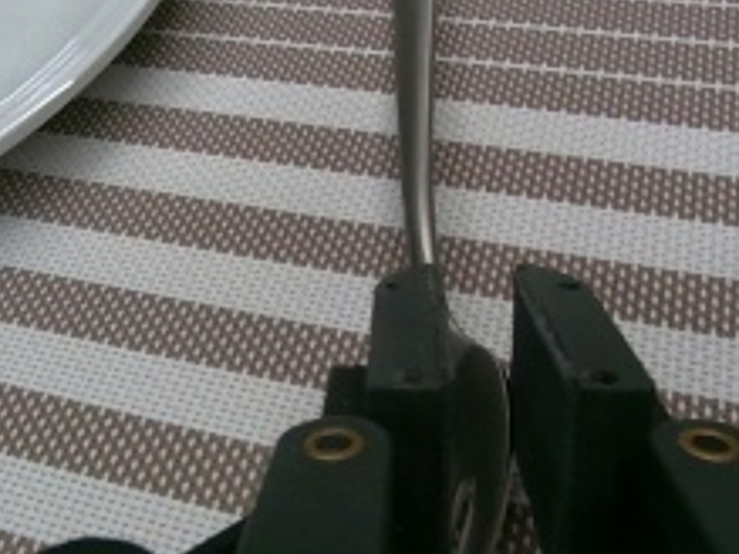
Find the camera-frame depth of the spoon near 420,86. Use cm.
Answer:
14.8 cm or so.
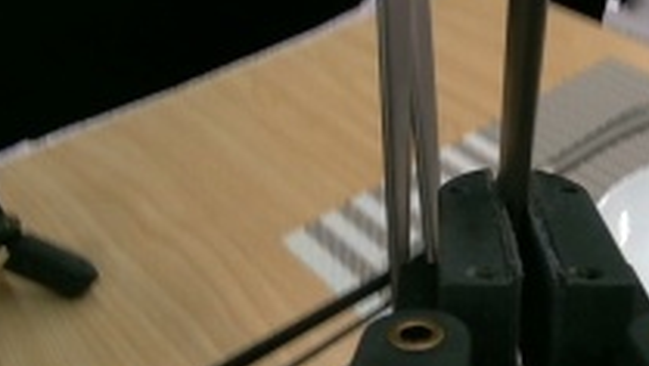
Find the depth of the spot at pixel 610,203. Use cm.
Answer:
35.0 cm or so.
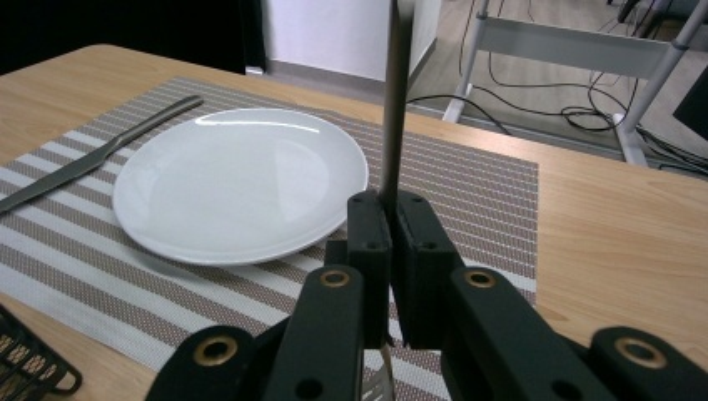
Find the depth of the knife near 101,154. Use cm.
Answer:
33.1 cm or so.
